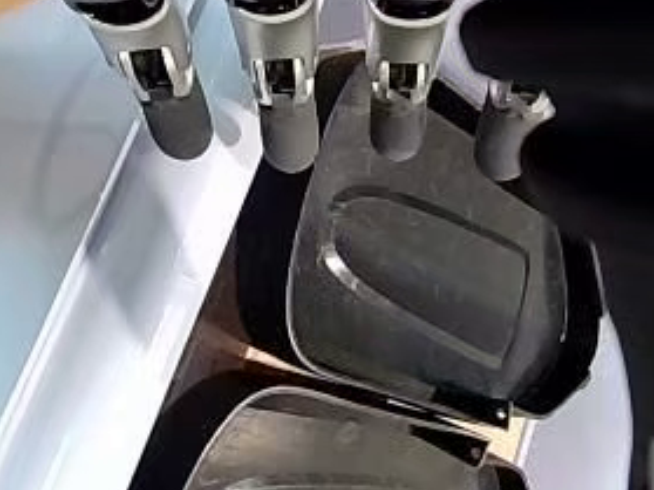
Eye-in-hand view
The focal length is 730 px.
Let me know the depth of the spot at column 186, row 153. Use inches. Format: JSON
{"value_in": 6.3}
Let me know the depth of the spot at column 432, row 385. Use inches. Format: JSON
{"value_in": 14.1}
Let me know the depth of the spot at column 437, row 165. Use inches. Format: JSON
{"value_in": 14.2}
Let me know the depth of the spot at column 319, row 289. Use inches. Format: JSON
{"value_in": 11.9}
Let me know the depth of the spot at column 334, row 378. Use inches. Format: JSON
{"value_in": 11.8}
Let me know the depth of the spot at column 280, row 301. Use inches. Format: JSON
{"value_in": 10.5}
